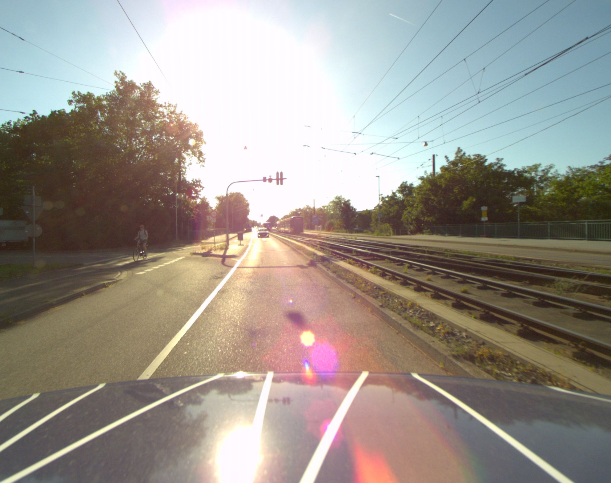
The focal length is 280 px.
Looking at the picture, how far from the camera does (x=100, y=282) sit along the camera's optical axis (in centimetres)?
834

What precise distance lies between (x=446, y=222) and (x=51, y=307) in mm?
38376

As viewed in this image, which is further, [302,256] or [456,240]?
[456,240]

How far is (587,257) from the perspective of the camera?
12.9 meters

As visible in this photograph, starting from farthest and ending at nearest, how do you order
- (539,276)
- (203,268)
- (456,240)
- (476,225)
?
(476,225) > (456,240) > (203,268) > (539,276)

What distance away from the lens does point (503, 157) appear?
3326 cm

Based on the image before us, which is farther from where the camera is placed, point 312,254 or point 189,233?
point 189,233

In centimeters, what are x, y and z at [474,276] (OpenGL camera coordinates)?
(480, -100, -893)

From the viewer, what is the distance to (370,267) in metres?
9.93

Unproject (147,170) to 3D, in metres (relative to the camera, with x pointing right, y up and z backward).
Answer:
(-15.89, 7.10, -25.88)

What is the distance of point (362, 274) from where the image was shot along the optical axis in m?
8.47

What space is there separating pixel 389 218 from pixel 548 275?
44.2 m

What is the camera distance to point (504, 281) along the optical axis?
8.16m

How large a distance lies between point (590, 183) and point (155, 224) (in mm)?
44466

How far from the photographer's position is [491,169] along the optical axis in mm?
33087

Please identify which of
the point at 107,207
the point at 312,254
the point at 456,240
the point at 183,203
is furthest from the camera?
the point at 183,203

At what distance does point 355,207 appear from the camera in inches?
2330

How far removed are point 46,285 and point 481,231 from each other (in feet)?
119

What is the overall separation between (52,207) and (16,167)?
707 cm

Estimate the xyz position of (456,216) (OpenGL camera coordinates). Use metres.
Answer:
(17.21, 2.96, -35.30)

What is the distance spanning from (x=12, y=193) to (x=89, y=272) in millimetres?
33755

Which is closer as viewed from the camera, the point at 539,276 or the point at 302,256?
the point at 539,276

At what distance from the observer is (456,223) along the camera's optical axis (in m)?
37.3
